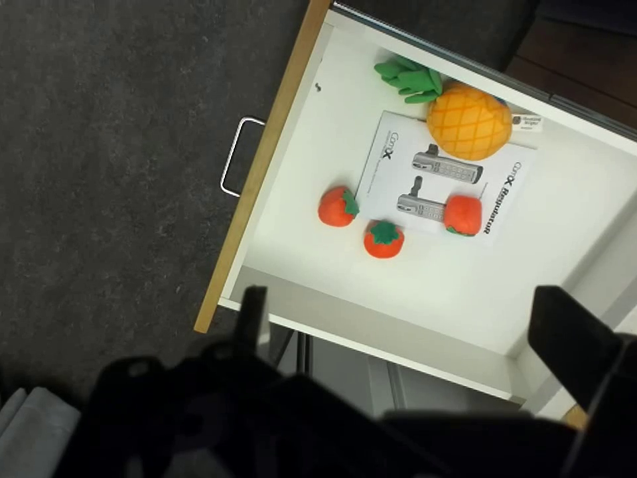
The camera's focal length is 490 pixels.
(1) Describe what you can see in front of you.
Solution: I'm looking down at an open white drawer with a wooden front edge, set above a dark grey floor. Inside are a soft-looking pineapple, three small red tomato-like toys and a printed sheet showing two grey devices. Dark, blurry gripper parts fill much of the bottom of the view.
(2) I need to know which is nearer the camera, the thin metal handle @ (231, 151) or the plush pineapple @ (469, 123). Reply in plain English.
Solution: It looks like the plush pineapple is nearer.
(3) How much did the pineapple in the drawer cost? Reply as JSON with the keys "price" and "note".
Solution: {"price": null, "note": "I can't tell what the pineapple cost from the image."}
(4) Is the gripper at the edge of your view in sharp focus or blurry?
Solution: The dark gripper parts near the bottom of the view look blurry.
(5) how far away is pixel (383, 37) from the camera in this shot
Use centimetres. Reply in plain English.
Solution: About 49.9 cm from the camera.
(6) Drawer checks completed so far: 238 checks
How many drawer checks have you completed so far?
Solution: 238 checks
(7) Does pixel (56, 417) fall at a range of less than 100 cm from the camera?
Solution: nope
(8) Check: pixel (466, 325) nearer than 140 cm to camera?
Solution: yep
